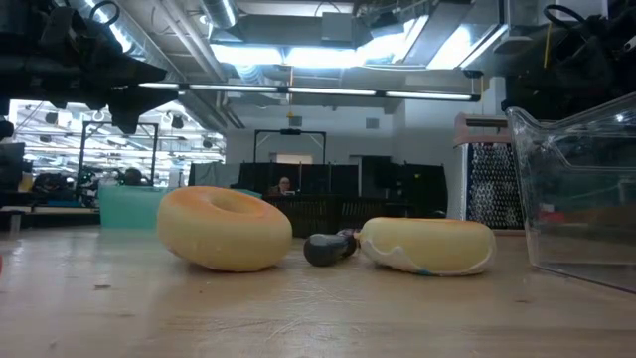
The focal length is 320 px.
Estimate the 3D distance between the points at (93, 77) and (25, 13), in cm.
13.7
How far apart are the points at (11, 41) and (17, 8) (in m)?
0.039
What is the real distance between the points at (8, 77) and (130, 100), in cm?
12.4
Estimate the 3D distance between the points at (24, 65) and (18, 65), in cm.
0.6
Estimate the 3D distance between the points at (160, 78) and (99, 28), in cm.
11.1
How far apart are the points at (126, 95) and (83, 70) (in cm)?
6.5
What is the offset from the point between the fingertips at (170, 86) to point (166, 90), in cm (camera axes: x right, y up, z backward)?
-1.4, -0.1, -1.9
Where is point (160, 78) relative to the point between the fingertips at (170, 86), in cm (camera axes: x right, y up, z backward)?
-0.1, 0.3, 2.5
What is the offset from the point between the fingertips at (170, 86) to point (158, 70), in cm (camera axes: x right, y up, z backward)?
-0.4, 1.3, 2.3
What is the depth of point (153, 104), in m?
0.432
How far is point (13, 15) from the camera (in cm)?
38.2
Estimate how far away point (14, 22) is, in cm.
38.2
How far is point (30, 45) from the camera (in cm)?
40.0
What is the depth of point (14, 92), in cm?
38.8
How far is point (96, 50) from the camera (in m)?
0.363
